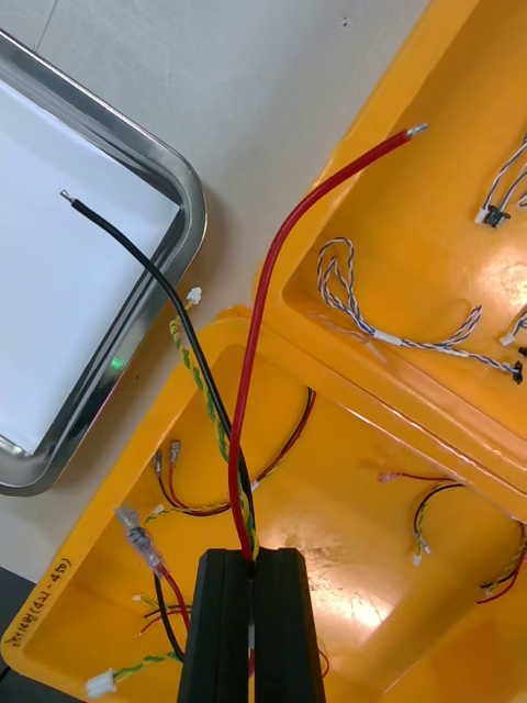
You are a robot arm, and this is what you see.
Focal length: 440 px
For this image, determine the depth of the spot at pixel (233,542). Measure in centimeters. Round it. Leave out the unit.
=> 34
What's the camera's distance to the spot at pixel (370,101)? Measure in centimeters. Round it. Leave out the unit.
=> 19
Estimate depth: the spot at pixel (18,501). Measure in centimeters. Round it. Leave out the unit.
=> 34
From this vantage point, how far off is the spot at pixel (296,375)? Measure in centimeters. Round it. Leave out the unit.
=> 23
